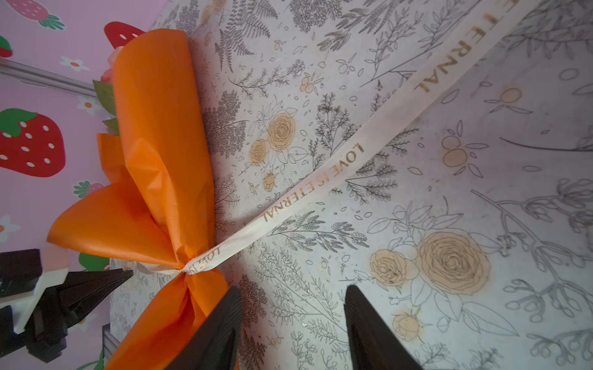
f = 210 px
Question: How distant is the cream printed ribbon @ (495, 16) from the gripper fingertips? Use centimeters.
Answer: 19.6cm

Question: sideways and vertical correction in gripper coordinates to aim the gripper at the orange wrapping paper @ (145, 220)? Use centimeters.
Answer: left by 18.6cm; down by 7.5cm

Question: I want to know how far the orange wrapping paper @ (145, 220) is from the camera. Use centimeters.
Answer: 26.5cm

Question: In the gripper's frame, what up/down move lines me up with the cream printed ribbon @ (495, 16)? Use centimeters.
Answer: up by 11.5cm

